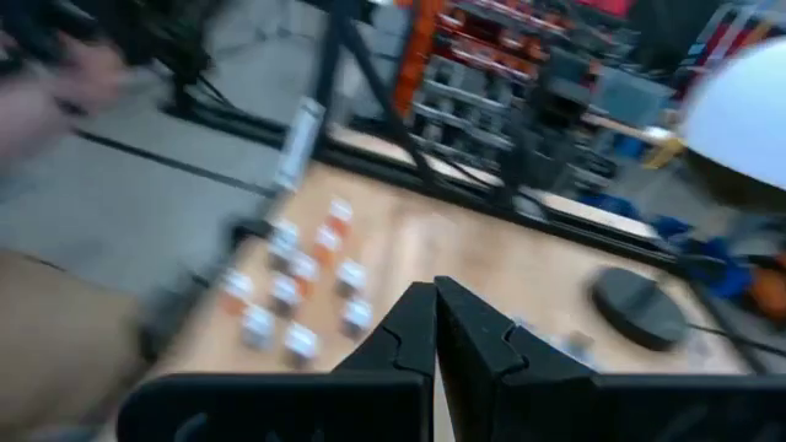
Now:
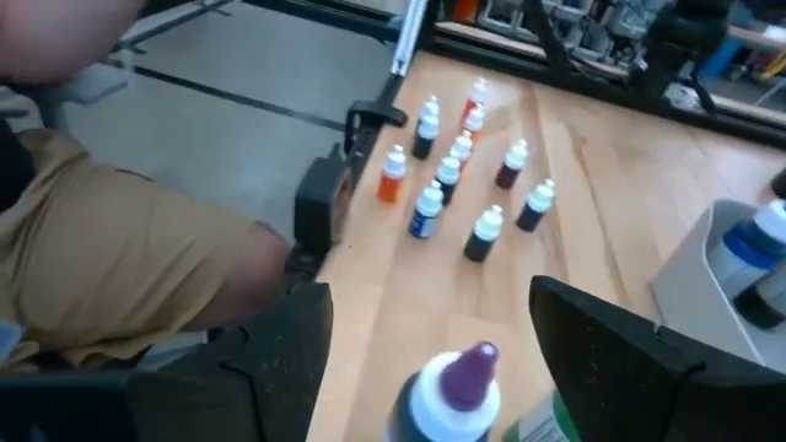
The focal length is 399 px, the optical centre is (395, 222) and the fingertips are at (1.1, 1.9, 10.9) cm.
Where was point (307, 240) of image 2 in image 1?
[142, 351]
